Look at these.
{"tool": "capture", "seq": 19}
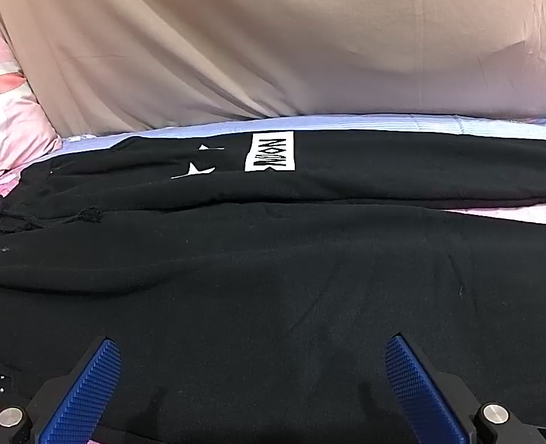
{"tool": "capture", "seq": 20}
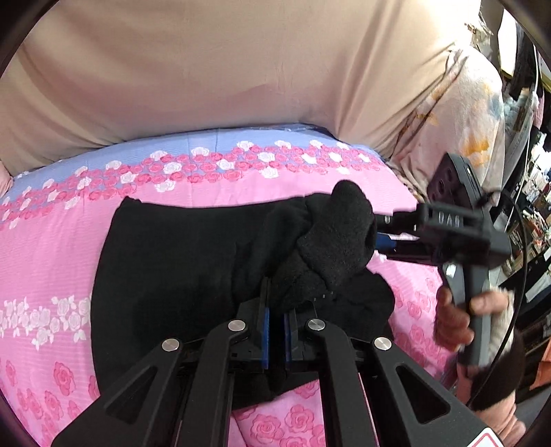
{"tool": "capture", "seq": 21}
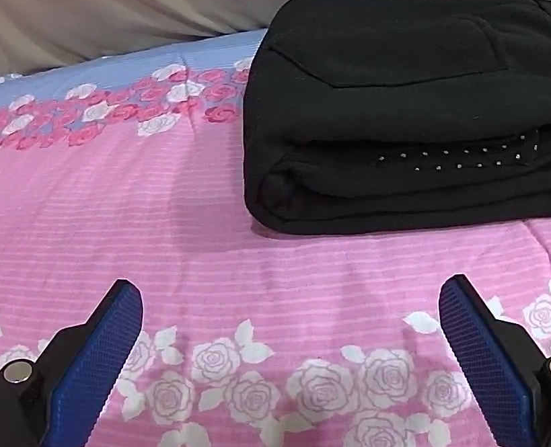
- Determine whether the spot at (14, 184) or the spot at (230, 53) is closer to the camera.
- That's the spot at (14, 184).
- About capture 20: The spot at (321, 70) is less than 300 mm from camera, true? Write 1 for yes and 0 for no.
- 0
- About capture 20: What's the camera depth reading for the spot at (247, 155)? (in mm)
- Its depth is about 423 mm.
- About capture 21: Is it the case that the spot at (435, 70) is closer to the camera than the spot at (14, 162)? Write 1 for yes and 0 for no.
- 1
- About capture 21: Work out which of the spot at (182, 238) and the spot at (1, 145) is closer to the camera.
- That's the spot at (182, 238).
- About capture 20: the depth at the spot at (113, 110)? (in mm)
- 293 mm or so.
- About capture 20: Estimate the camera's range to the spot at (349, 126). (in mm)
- Estimated at 534 mm.
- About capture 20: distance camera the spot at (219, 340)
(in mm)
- The camera is 67 mm from the spot at (219, 340).
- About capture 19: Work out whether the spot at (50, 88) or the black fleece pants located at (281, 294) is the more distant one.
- The spot at (50, 88) is further.
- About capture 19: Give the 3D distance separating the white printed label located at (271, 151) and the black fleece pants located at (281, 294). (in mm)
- My estimate is 231 mm.
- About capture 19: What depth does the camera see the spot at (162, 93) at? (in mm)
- 520 mm or so.
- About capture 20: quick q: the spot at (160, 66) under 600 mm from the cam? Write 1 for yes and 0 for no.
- 1
